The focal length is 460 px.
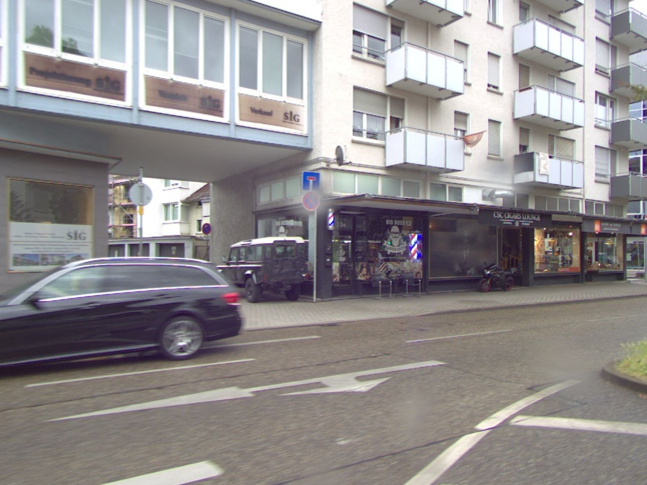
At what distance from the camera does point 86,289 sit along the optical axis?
5828mm

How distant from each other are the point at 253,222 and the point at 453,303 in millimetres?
8942

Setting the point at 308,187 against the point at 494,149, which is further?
the point at 494,149

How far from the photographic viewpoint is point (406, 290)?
17411 millimetres

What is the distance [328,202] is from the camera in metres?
15.4

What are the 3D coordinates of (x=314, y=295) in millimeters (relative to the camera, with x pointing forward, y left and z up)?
(15230, 322, -1693)

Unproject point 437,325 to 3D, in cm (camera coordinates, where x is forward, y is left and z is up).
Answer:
(997, -240, -169)

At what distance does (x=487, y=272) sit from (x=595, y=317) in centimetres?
775

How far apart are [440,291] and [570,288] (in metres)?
6.68

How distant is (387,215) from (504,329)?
27.3ft

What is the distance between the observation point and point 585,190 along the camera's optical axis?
83.3ft

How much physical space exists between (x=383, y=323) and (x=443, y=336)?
2.09 meters

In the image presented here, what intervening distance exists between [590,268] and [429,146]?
15121mm

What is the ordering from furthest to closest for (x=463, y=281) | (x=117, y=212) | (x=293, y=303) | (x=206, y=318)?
(x=117, y=212) > (x=463, y=281) > (x=293, y=303) > (x=206, y=318)

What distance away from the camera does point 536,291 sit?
18404 millimetres

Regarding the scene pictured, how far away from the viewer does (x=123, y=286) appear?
721cm

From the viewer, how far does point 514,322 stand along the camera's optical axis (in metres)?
10.6

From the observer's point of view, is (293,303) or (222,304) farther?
(293,303)

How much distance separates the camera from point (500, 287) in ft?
63.6

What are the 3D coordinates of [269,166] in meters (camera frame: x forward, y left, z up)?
(18.01, 2.13, 2.88)

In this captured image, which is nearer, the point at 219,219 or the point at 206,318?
the point at 206,318

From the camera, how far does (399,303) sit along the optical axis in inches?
542

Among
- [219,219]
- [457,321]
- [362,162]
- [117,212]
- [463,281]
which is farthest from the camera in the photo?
[117,212]
